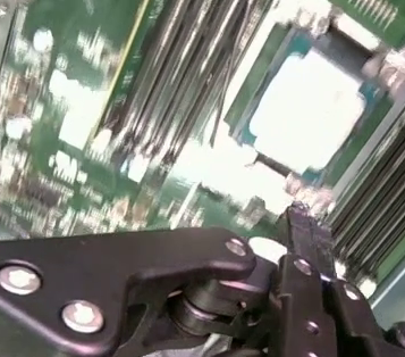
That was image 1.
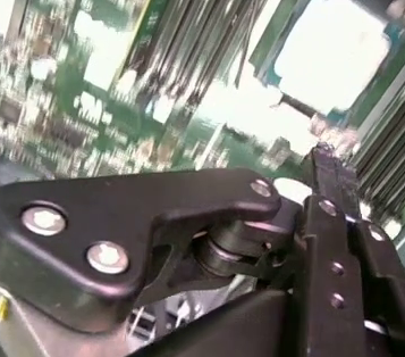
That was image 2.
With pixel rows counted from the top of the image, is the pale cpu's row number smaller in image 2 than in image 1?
yes
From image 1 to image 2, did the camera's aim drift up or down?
down
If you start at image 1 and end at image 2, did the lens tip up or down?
down
